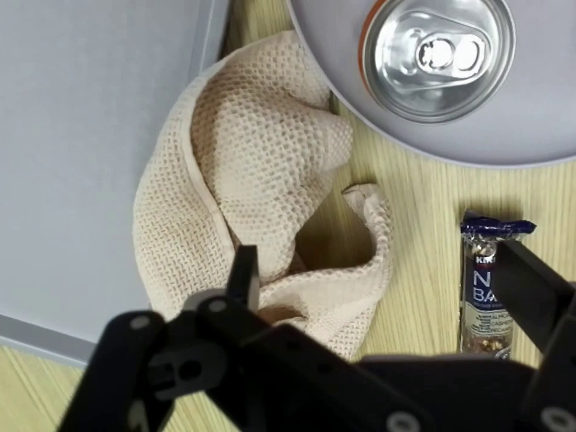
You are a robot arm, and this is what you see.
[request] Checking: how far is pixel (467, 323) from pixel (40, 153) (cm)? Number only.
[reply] 33.7
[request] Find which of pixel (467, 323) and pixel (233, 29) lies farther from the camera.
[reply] pixel (467, 323)
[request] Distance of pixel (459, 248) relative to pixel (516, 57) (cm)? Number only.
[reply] 13.1
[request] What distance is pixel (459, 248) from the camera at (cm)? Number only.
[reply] 31.3
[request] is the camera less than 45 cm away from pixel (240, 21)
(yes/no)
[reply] yes
